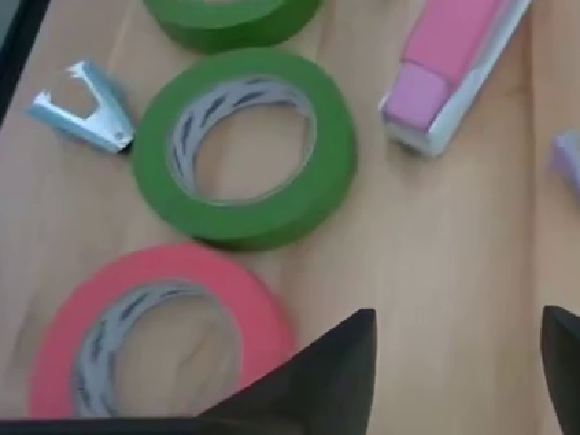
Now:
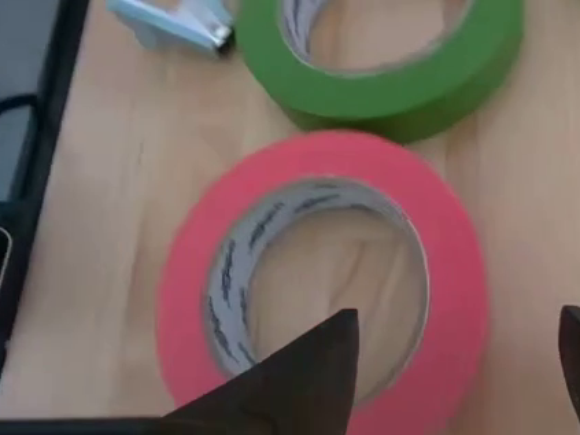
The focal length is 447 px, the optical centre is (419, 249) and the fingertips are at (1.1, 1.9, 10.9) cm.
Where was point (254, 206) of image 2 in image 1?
[124, 294]
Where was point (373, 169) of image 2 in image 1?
[215, 279]
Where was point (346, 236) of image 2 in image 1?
[198, 317]
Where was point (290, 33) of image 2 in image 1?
[176, 161]
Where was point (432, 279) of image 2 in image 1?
[242, 366]
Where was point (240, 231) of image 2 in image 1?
[112, 311]
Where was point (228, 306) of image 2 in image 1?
[95, 367]
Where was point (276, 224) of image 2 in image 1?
[144, 305]
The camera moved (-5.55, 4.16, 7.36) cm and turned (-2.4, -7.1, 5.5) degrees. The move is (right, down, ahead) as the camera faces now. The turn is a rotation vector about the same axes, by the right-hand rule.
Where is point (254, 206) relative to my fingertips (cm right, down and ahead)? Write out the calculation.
Match in image 1: (124, 294)
Lens distortion: small
Without the rotation = (124, 294) rotated by (2.4, 7.1, -5.5) degrees = (203, 296)
Shift in y = 296 - 206 = 90 px
Pixels from centre = 296 - 249 = 47 px
Depth = (focal length * move down - pixels from centre * move ahead) / shift = (447 * 4.16 - 47 * 7.36) / 90 = (1859.52 - 345.92) / 90 = 1513.6 / 90 = 16.8 cm
Right of the camera = (x - centre x) * depth / focal length = (254 - 419) * 16.8 / 447 = -6.2 cm
Down from the camera = (y - centre y) * depth / focal length = (206 - 249) * 16.8 / 447 = -1.6 cm
Offset = (right, down, depth) - fingertips = (-6.2, -1.6, 16.8) - (1.1, 1.9, 10.9) = (-7.3, -3.5, 5.9) cm
Is that point where the fingertips would close? no
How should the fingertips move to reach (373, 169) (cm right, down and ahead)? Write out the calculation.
Match in image 1: (215, 279)
Lens distortion: small
Without the rotation = (215, 279) rotated by (2.4, 7.1, -5.5) degrees = (282, 275)
Shift in y = 275 - 169 = 106 px
Pixels from centre = 275 - 249 = 26 px
Depth = (focal length * move down - pixels from centre * move ahead) / shift = (447 * 4.16 - 26 * 7.36) / 106 = (1859.52 - 191.36) / 106 = 1668.16 / 106 = 15.7 cm
Right of the camera = (x - centre x) * depth / focal length = (373 - 419) * 15.7 / 447 = -1.6 cm
Down from the camera = (y - centre y) * depth / focal length = (169 - 249) * 15.7 / 447 = -2.8 cm
Offset = (right, down, depth) - fingertips = (-1.6, -2.8, 15.7) - (1.1, 1.9, 10.9) = (-2.7, -4.7, 4.8) cm
Is that point where the fingertips would close? no
